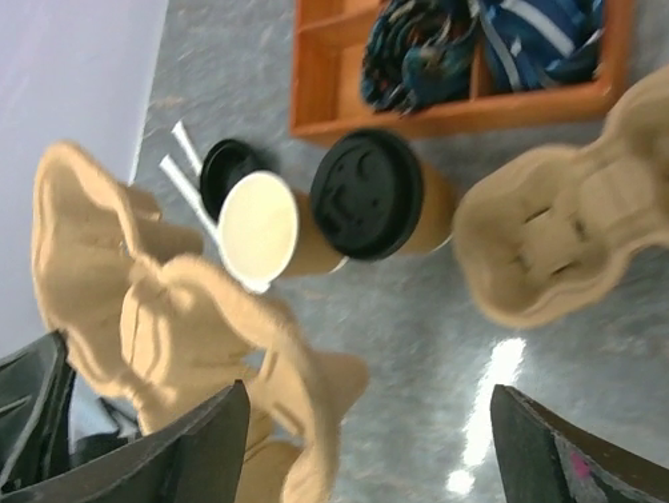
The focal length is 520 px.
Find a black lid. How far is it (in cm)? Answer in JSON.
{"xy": [368, 180], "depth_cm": 34.1}
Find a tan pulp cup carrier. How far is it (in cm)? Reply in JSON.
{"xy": [160, 327], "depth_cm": 20.4}
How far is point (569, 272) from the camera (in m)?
0.353
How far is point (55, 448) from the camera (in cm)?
27.6
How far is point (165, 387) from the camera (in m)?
0.214
